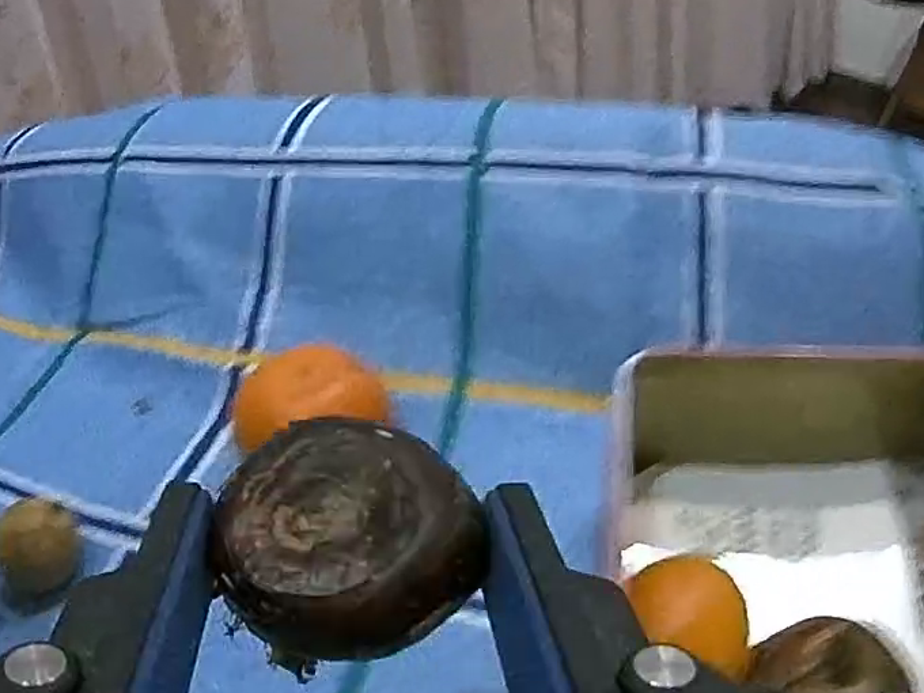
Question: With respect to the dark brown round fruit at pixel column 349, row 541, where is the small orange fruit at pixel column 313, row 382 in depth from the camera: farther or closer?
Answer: Farther.

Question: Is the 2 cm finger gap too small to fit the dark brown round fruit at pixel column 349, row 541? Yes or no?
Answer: Yes.

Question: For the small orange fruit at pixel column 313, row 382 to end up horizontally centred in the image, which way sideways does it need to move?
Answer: Right.

